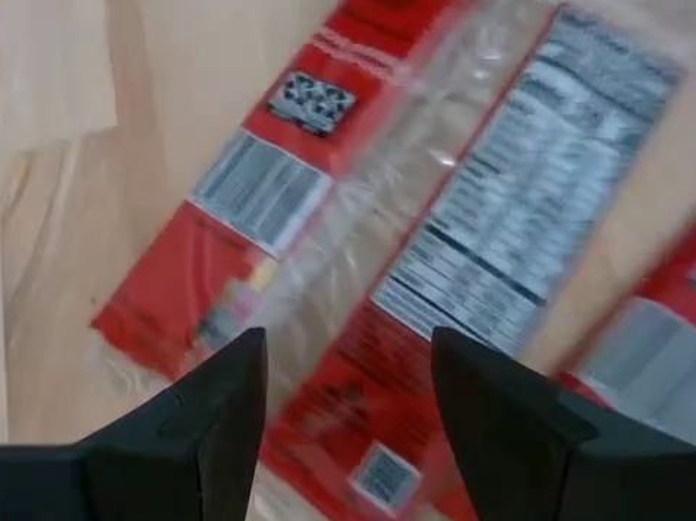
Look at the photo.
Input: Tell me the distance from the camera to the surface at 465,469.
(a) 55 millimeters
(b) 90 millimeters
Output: b
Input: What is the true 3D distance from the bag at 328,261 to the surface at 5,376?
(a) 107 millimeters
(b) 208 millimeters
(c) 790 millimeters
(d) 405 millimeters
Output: a
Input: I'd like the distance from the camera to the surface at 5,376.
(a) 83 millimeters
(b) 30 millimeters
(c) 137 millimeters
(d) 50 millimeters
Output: c
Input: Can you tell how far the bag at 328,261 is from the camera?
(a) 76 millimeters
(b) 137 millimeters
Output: b
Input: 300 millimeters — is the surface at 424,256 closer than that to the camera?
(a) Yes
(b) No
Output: a
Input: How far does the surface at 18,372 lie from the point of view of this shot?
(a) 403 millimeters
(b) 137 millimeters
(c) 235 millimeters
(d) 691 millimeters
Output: b
